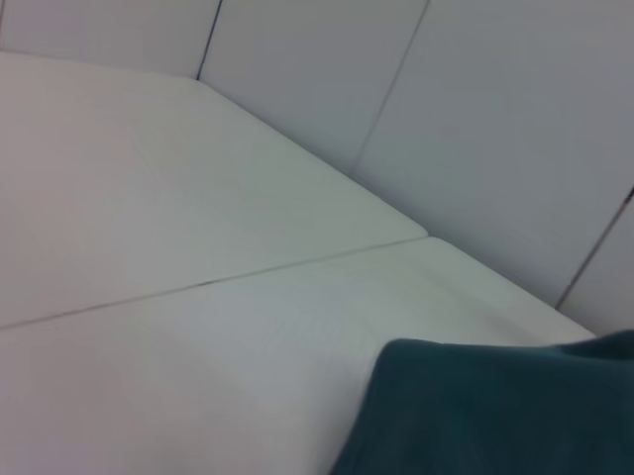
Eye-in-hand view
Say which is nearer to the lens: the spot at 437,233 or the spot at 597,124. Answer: The spot at 597,124.
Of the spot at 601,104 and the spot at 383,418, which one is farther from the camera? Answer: The spot at 601,104.
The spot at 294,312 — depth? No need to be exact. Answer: Approx. 562 millimeters.
